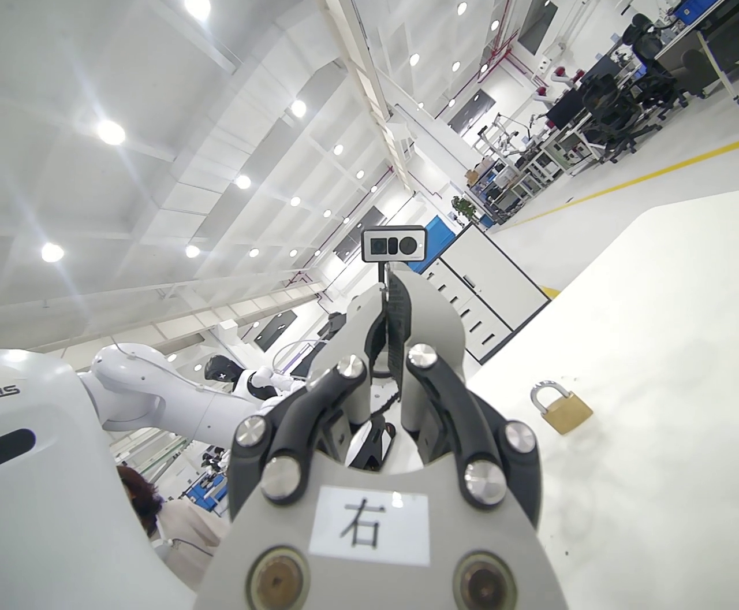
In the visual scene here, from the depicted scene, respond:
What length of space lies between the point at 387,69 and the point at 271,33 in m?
1.88

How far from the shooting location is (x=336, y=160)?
500.8 centimetres

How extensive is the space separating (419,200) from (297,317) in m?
3.68

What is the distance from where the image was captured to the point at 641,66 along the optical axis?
2774mm

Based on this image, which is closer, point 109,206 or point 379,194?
point 109,206

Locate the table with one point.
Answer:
[634,288]

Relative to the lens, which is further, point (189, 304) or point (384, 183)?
point (384, 183)

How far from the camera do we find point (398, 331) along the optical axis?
0.11 meters

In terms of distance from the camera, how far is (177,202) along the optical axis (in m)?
3.24

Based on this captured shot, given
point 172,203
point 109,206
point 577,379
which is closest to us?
point 577,379

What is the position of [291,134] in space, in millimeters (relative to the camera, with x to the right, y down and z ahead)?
(-1143, -2127, 3721)

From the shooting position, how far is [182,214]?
134.46 inches

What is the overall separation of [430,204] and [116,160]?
5172 mm

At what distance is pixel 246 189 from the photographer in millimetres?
3897

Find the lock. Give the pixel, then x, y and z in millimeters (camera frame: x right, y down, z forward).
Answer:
(562, 409), at (205, 131, 294)

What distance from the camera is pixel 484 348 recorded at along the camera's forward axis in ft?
6.82

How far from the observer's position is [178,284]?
415.2cm

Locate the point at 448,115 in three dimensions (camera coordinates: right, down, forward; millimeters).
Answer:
(1560, -3668, 5749)

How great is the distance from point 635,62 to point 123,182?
19.044ft
